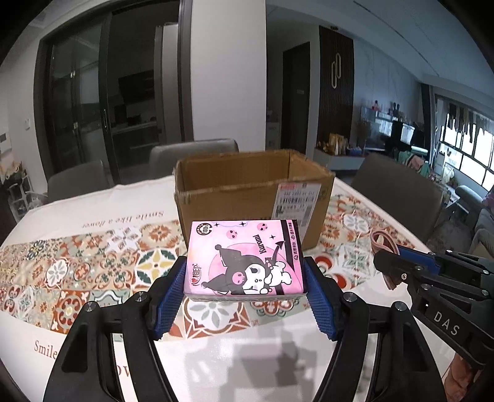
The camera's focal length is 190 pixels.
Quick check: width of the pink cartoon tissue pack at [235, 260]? 2.7 inches.
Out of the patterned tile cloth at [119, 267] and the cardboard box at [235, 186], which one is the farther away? The patterned tile cloth.
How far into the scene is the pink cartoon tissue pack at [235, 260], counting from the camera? 4.2 inches.
